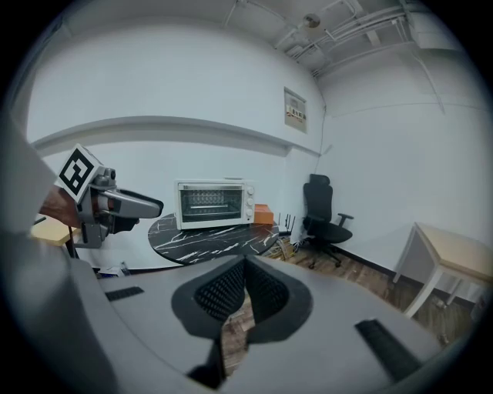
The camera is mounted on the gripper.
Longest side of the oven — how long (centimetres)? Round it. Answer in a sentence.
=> I'd put the oven at 40 cm.
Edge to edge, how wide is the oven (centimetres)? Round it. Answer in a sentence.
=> It measures about 24 cm.
